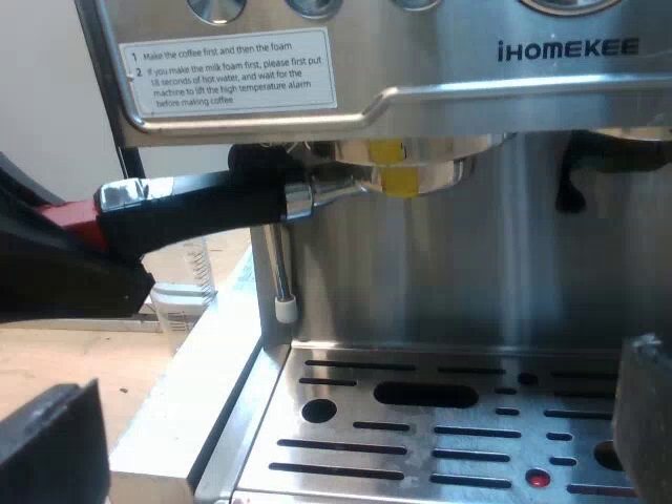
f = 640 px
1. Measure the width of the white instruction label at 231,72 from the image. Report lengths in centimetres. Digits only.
2.5
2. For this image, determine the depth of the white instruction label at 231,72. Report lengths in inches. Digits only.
8.2
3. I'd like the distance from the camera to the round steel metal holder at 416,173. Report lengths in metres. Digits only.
0.262
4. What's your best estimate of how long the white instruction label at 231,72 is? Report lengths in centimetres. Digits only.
7.3
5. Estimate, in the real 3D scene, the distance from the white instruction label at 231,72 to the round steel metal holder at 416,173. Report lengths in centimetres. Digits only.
8.8
